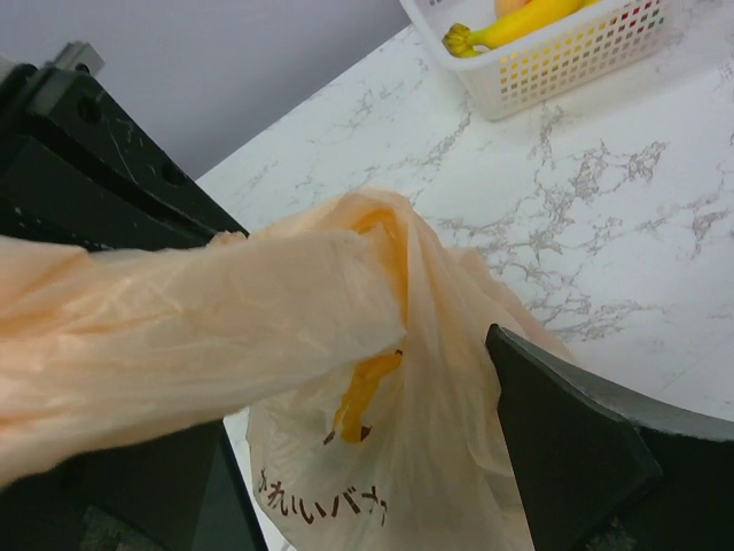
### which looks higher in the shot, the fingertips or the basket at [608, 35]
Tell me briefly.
In the shot, the basket at [608, 35] appears higher than the fingertips.

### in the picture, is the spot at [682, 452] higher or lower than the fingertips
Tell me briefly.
The spot at [682, 452] is lower in the picture.

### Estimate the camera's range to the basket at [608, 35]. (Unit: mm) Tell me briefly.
Around 423 millimeters.

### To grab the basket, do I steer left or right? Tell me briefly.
Right, I think.

